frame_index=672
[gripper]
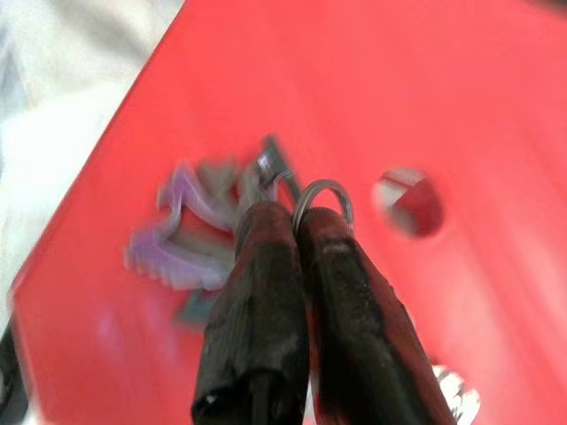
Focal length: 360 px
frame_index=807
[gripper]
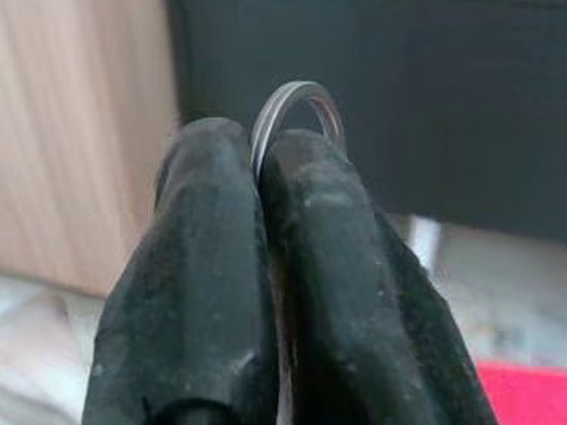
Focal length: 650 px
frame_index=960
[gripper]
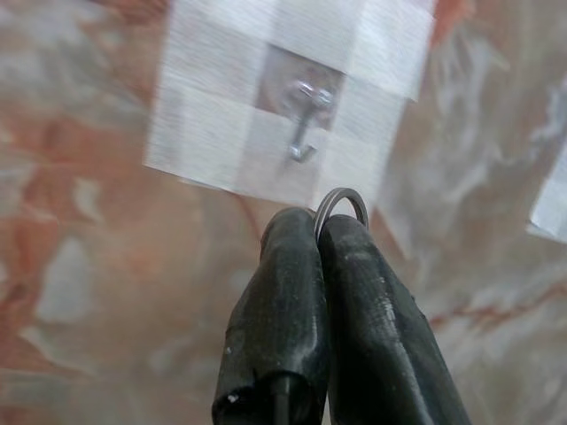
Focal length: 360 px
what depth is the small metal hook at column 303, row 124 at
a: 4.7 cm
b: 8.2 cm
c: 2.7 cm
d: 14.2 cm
d
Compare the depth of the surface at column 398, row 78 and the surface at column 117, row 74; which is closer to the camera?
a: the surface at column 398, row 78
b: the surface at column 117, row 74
b
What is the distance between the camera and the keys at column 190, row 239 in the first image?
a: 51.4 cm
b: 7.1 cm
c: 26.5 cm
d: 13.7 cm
d
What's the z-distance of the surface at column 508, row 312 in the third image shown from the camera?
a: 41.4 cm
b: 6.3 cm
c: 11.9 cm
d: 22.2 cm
d
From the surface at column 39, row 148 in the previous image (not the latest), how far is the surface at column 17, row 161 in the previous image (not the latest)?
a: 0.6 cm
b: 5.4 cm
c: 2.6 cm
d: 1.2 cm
b
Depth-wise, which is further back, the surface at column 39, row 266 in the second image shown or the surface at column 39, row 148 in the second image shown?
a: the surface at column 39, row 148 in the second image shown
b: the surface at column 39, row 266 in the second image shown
b
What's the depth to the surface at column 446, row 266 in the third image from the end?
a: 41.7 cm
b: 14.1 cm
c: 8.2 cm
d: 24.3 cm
b
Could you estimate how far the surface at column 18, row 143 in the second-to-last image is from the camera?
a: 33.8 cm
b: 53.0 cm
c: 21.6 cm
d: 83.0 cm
d
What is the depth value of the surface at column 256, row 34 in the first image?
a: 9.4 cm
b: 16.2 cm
b
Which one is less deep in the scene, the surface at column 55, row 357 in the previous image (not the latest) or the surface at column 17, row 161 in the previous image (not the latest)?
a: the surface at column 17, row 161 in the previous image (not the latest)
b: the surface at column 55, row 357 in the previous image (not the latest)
a
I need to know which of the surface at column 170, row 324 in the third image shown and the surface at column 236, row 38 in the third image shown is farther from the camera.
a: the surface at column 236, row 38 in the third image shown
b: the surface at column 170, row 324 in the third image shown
b
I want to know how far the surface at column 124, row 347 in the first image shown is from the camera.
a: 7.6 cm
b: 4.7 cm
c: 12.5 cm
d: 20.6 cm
c
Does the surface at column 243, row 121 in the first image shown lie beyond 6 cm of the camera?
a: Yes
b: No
a
